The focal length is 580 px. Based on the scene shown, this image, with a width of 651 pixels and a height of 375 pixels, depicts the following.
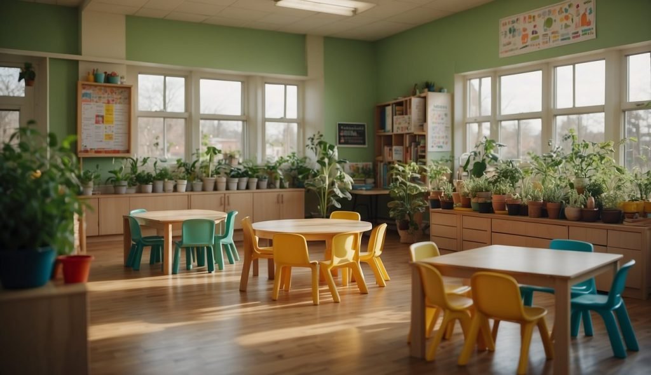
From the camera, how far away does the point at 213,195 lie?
9.09 m

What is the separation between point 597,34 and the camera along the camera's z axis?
684 centimetres

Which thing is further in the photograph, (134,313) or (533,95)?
(533,95)

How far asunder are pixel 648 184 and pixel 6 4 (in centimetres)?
831

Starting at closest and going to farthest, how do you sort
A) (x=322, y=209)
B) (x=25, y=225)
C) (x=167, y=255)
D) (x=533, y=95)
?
(x=25, y=225) → (x=167, y=255) → (x=533, y=95) → (x=322, y=209)

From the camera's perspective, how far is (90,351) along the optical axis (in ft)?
12.9

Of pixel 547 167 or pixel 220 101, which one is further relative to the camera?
pixel 220 101

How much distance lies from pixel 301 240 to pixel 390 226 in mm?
5289

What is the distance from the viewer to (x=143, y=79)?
9.22 meters

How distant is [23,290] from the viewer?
2.68 meters

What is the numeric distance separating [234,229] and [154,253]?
2268 millimetres

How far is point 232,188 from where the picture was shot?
9.36 meters

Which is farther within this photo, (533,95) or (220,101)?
(220,101)

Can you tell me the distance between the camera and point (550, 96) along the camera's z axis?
25.2 feet

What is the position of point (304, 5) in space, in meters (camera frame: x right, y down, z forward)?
(-0.28, -2.50, 7.98)

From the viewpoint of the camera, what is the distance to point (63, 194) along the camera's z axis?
2.73 meters

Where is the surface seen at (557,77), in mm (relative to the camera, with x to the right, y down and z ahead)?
(3046, -1450, 7652)

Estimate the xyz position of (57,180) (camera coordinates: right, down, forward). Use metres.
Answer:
(-1.26, -0.03, 2.74)

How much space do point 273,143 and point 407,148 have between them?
2417mm

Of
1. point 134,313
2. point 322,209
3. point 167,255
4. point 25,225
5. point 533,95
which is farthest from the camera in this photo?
point 322,209

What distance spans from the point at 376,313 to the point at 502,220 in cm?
255

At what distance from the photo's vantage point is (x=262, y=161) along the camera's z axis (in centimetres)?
1020

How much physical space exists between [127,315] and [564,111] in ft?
19.1
